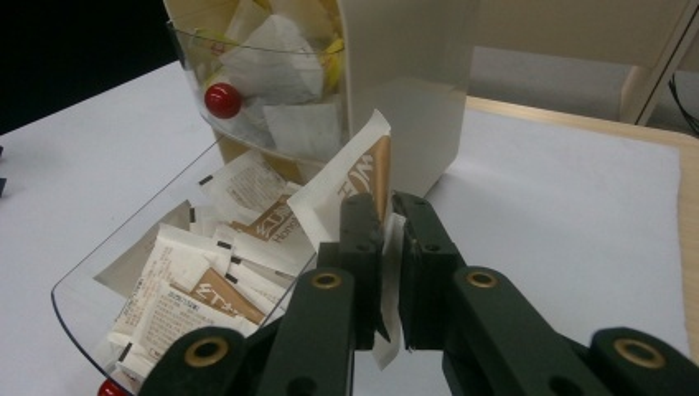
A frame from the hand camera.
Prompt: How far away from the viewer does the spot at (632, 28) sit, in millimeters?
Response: I'd estimate 1288mm.

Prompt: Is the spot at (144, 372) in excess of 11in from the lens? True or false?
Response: false

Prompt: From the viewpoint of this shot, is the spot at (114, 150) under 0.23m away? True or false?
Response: false

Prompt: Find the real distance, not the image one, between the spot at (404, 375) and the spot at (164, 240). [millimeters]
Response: Roughly 159mm.

